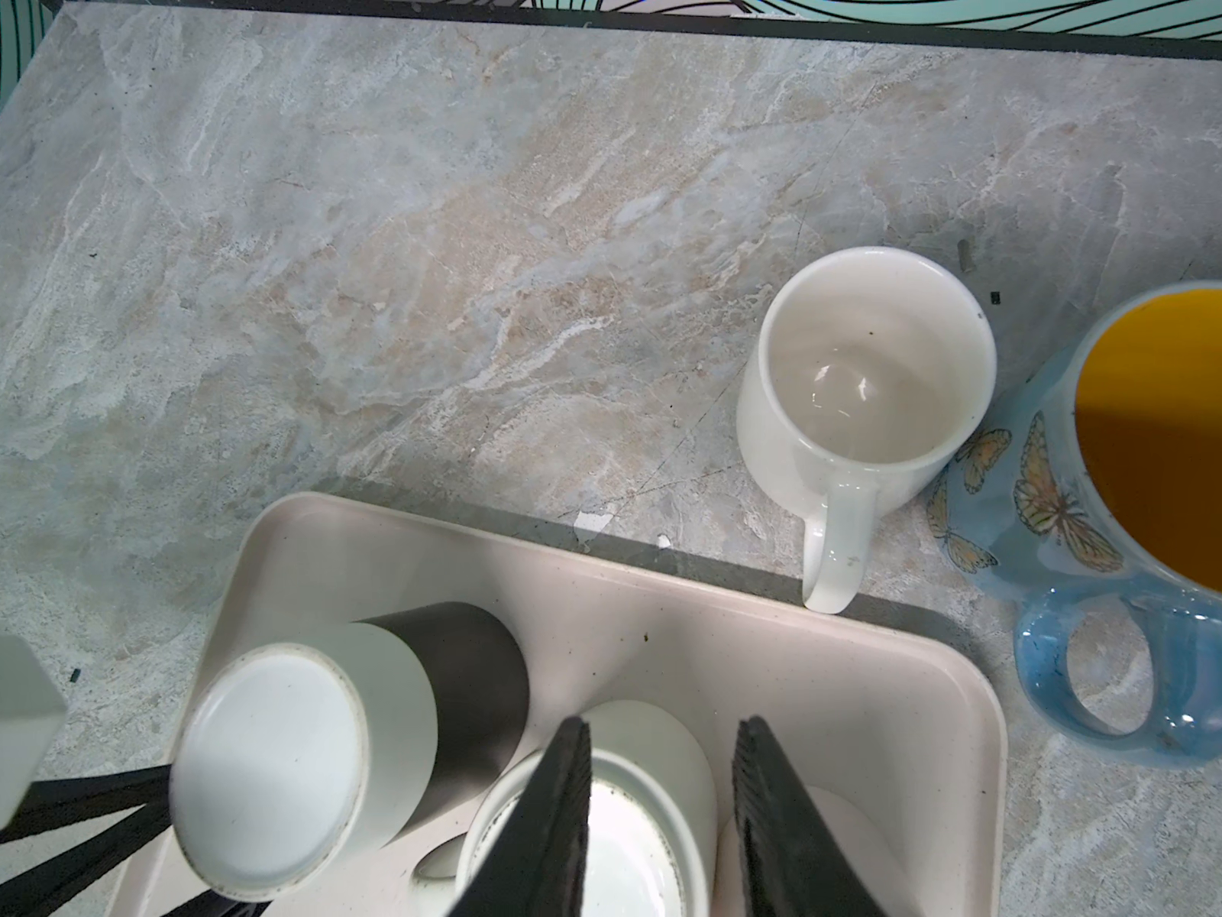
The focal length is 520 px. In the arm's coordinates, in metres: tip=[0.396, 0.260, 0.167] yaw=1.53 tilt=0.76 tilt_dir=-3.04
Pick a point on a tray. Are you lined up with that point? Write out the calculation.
Tray: pixel (880, 708)
Going straight down, the gripper lands at: (699, 664)
Offset right in the picture: about 0.080 m
Offset up in the picture: about -0.017 m
Picture right, in the arm's axes = (cos(yaw), sin(yaw)) = (cos(1.53), sin(1.53)) = (0.041, 0.999)
Picture up, in the arm's axes = (-sin(yaw), cos(yaw)) = (-0.999, 0.041)
Move = offset right * picture right + offset up * picture up = 0.080 * (0.041, 0.999) + (-0.017) * (-0.999, 0.041) = (0.020, 0.079) m
Target = tip + move = (0.396, 0.260) + (0.020, 0.079) = (0.416, 0.339) m
Length of the move = sqrt(0.020^2 + 0.079^2) = 0.081 m
Lined up (within 0.02 m)? 0.081 >= 0.02, so no
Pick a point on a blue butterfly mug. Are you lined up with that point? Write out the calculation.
Blue butterfly mug: pixel (1161, 479)
Going straight down, the gripper lands at: (699, 664)
Offset right in the picture: about 0.186 m
Offset up in the picture: about 0.069 m
Picture right, in the arm's axes = (cos(yaw), sin(yaw)) = (cos(1.53), sin(1.53)) = (0.041, 0.999)
Picture up, in the arm's axes = (-sin(yaw), cos(yaw)) = (-0.999, 0.041)
Move = offset right * picture right + offset up * picture up = 0.186 * (0.041, 0.999) + 0.069 * (-0.999, 0.041) = (-0.061, 0.189) m
Target = tip + move = (0.396, 0.260) + (-0.061, 0.189) = (0.335, 0.449) m
Length of the move = sqrt((-0.061)^2 + 0.189^2) = 0.199 m
Lined up (within 0.02 m)? 0.199 >= 0.02, so no
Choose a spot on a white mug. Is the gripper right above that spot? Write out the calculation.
White mug: pixel (871, 371)
Going straight down, the gripper lands at: (699, 664)
Offset right in the picture: about 0.092 m
Offset up in the picture: about 0.134 m
Picture right, in the arm's axes = (cos(yaw), sin(yaw)) = (cos(1.53), sin(1.53)) = (0.041, 0.999)
Picture up, in the arm's axes = (-sin(yaw), cos(yaw)) = (-0.999, 0.041)
Move = offset right * picture right + offset up * picture up = 0.092 * (0.041, 0.999) + 0.134 * (-0.999, 0.041) = (-0.130, 0.097) m
Target = tip + move = (0.396, 0.260) + (-0.130, 0.097) = (0.266, 0.357) m
Length of the move = sqrt((-0.130)^2 + 0.097^2) = 0.162 m
Lined up (within 0.02 m)? 0.162 >= 0.02, so no
